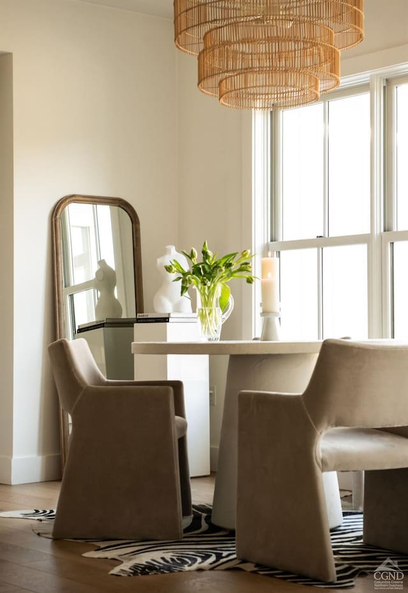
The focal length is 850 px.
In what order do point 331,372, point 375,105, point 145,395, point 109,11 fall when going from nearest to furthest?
point 331,372 → point 145,395 → point 375,105 → point 109,11

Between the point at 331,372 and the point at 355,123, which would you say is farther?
the point at 355,123

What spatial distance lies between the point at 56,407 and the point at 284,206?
192 cm

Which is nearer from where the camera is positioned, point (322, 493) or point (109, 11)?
point (322, 493)

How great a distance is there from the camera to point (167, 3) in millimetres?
5672

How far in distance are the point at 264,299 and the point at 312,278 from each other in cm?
156

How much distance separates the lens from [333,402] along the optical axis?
2.73 metres

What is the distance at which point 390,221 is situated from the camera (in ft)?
15.5

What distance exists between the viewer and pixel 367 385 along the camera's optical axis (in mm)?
2758

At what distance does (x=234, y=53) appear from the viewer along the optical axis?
360 cm

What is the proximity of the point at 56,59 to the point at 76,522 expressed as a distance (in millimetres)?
3183

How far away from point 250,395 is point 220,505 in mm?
826

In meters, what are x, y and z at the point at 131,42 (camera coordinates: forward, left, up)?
(5.82, 0.50, 1.74)

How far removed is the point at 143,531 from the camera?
11.0 ft

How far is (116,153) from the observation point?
5.73m

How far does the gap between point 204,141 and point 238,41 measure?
2.38 meters

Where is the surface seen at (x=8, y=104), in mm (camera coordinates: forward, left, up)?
(5285, 1214, 1197)

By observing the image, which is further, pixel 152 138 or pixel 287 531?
pixel 152 138

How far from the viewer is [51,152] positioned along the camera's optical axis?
5398mm

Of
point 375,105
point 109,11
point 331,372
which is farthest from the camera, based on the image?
point 109,11

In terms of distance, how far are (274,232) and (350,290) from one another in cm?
74

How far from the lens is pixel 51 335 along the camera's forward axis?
5.35 m

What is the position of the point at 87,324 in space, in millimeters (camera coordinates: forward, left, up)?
(5445, 749, -180)
